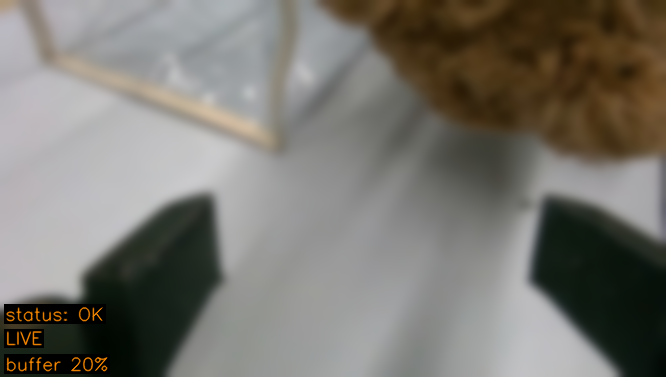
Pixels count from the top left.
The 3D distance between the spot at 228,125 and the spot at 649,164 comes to 10.3 in.
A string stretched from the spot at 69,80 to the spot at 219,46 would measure 4.3 in.
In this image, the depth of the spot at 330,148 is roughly 9.4 in.
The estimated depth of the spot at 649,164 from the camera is 9.0 in.
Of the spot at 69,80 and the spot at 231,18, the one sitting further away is the spot at 231,18.
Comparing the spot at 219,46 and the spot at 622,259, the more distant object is the spot at 219,46.
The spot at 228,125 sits 9.6 in from the camera.
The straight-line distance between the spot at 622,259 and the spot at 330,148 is 7.1 in.
